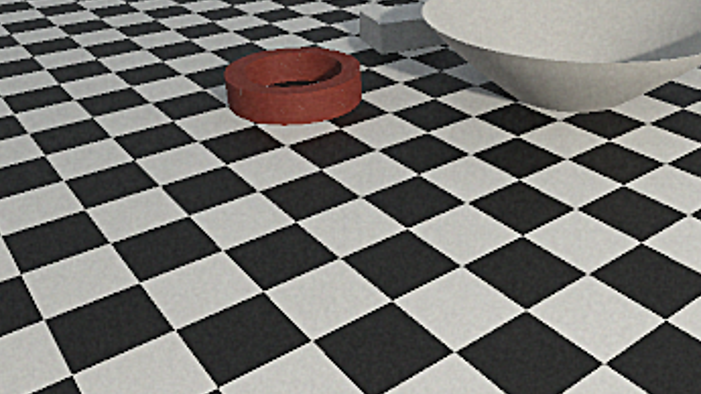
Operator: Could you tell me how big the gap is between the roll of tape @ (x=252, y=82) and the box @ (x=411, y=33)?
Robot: 6.8 cm
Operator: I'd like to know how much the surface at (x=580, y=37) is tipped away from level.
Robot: 39°
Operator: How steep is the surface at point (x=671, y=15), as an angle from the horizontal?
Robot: 44°
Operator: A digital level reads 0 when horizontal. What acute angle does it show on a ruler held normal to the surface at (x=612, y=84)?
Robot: 48°
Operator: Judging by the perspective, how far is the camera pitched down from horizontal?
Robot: 30°
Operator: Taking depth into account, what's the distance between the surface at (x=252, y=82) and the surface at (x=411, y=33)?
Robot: 18.4 cm
